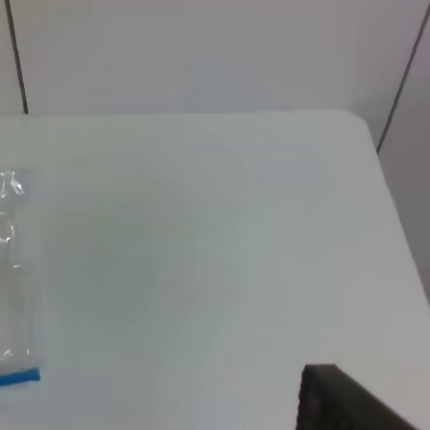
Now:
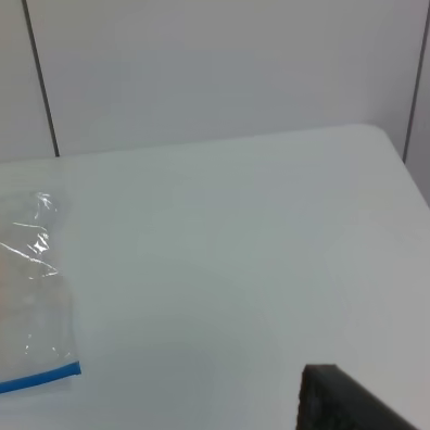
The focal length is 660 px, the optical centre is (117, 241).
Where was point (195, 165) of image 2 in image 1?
[171, 142]
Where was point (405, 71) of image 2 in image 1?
[397, 64]
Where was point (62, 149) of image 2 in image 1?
[32, 107]
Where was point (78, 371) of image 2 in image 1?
[37, 378]
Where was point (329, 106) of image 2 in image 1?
[314, 91]
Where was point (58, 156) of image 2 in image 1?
[27, 114]
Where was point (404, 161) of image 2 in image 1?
[379, 151]
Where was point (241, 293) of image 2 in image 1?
[205, 300]
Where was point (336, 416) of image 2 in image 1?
on the gripper
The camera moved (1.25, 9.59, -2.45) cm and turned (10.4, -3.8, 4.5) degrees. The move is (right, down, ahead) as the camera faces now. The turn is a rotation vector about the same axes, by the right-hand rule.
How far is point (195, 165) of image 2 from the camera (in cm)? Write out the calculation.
Match in image 1: (171, 142)
Lens distortion: small
With the camera's turn undone = (171, 142) rotated by (-10.4, 3.8, -4.5) degrees = (211, 257)
Parallax in y = 257 - 165 = 92 px
Pixels from centre = 257 - 241 = 16 px
Depth = (focal length * move down - pixels from centre * move ahead) / parallax = (660 * 9.59 - 16 * (-2.45)) / 92 = (6329.4 - (-39.2)) / 92 = 6368.6 / 92 = 69.2 cm
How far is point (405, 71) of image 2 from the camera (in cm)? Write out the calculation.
Match in image 1: (397, 64)
Lens distortion: small
With the camera's turn undone = (397, 64) rotated by (-10.4, 3.8, -4.5) degrees = (429, 162)
Parallax in y = 162 - 71 = 91 px
Pixels from centre = 162 - 241 = -79 px
Depth = (focal length * move down - pixels from centre * move ahead) / parallax = (660 * 9.59 - (-79) * (-2.45)) / 91 = (6329.4 - 193.55) / 91 = 6135.85 / 91 = 67.4 cm
